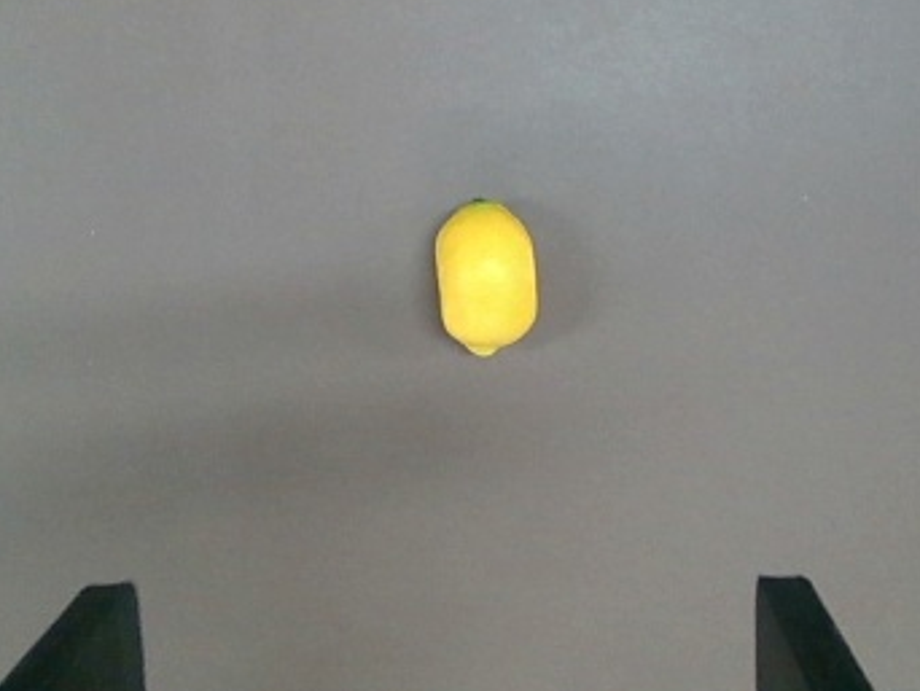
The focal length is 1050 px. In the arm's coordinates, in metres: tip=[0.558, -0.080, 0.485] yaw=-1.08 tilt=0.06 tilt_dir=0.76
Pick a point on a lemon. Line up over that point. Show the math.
Lemon: pixel (485, 248)
Spot straight below the gripper: (503, 279)
Error right in the picture ~ -0.010 m
Error up in the picture ~ 0.018 m
Picture right, in the arm's axes = (cos(yaw), sin(yaw)) = (cos(-1.08), sin(-1.08)) = (0.471, -0.882)
Picture up, in the arm's axes = (-sin(yaw), cos(yaw)) = (0.882, 0.471)
Move = error right * picture right + error up * picture up = -0.010 * (0.471, -0.882) + 0.018 * (0.882, 0.471) = (0.011, 0.017) m
Goal = tip + move = (0.558, -0.080) + (0.011, 0.017) = (0.569, -0.063) m
Length of the move = sqrt(0.011**2 + 0.017**2) = 0.02025 m
Already lined up (within 0.02 m)? 0.02025 >= 0.02, so no
